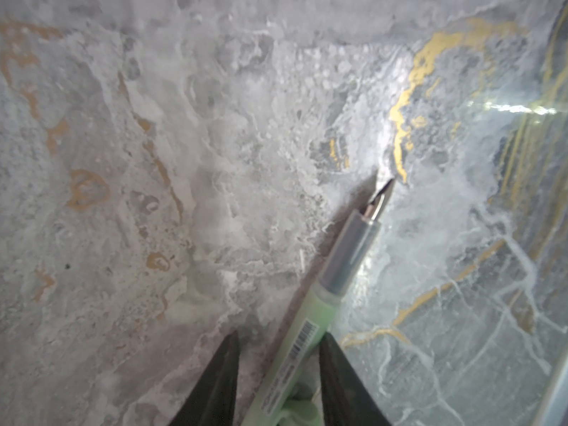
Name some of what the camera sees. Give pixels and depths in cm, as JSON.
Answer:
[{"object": "uncapped sage green pen", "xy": [309, 321], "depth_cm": 8.5}]

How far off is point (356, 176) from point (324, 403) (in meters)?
0.08

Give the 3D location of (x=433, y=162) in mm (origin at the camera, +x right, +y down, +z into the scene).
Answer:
(51, -16, 82)

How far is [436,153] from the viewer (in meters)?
0.08

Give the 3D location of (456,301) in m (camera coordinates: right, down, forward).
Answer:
(0.066, 0.032, 0.094)

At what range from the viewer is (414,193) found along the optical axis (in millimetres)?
84

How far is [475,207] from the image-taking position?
0.09 meters

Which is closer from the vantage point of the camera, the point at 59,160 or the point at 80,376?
the point at 59,160

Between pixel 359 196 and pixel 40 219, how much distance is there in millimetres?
116

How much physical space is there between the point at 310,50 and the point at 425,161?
0.05 m

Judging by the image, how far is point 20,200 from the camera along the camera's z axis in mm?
84

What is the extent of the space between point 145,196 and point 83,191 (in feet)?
0.07

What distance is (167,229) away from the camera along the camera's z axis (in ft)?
0.29

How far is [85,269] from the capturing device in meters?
0.09

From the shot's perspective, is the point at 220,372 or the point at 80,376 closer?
the point at 220,372

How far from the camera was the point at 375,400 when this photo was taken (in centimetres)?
10.6

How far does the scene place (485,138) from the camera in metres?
0.08
